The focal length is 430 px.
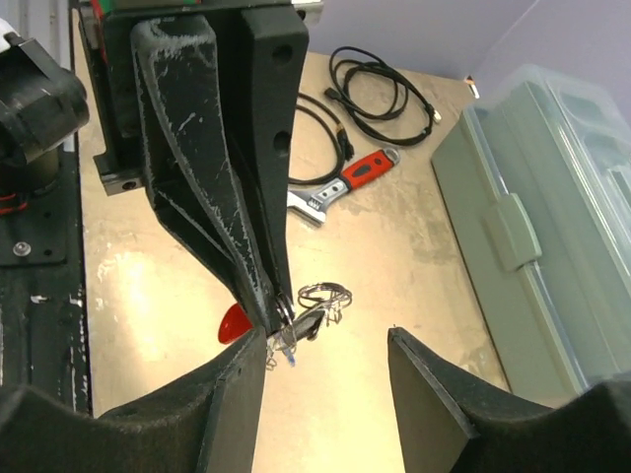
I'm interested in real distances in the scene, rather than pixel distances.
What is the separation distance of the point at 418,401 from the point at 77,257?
42.0 cm

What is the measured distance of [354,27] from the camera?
713 mm

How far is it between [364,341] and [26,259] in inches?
14.12

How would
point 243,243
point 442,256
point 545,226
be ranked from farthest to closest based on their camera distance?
point 442,256
point 545,226
point 243,243

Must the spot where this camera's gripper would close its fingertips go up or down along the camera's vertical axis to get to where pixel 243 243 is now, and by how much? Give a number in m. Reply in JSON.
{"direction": "up", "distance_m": 0.035}

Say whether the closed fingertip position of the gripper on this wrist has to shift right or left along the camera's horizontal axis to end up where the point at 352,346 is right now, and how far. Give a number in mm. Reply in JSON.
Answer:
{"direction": "right", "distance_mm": 40}

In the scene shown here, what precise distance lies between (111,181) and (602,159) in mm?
559

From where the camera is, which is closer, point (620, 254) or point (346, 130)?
point (620, 254)

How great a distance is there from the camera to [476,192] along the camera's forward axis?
1.981ft

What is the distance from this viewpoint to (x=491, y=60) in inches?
34.17

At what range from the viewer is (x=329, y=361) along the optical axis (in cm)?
48.1

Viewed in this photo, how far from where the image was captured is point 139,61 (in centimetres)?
12.5

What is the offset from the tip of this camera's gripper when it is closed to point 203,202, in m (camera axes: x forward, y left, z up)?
(0.011, 0.044, 0.050)

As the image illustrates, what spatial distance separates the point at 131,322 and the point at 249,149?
32.3 centimetres

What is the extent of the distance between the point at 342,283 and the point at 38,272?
0.321m

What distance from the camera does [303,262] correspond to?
1.731 ft

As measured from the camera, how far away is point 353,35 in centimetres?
72.8

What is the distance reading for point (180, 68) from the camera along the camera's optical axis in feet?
0.417

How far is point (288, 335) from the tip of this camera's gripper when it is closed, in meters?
0.046

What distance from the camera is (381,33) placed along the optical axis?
0.742 meters

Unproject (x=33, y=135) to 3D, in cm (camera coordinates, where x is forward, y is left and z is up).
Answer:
(33.1, 21.4, 7.7)

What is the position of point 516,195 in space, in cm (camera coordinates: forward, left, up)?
(53.3, -25.5, 5.2)

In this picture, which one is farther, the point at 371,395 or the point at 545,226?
the point at 545,226

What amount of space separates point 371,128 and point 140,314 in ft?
1.436

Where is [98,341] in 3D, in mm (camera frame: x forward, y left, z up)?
(401, 201, -97)

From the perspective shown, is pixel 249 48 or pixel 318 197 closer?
pixel 249 48

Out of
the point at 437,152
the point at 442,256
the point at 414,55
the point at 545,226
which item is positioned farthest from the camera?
the point at 414,55
